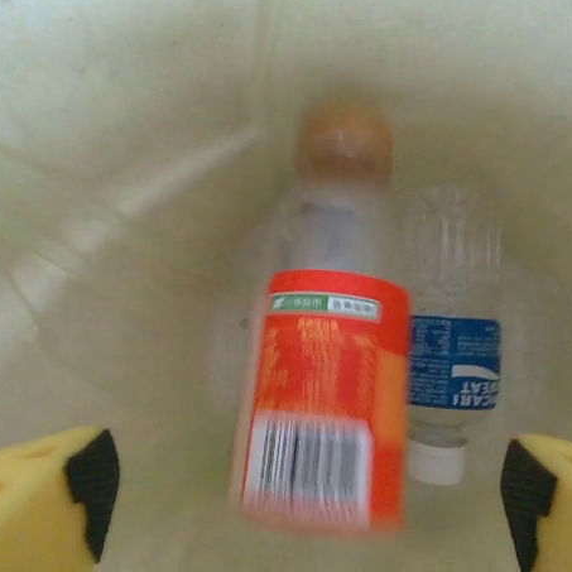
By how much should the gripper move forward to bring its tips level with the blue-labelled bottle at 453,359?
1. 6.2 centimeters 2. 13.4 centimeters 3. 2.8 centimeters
2. 13.4 centimeters
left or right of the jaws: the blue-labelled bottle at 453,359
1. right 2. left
1. right
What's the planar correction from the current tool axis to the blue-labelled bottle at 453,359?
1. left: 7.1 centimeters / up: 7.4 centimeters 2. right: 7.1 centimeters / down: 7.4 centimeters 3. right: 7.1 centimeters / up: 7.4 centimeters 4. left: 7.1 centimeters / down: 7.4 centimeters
2. right: 7.1 centimeters / down: 7.4 centimeters
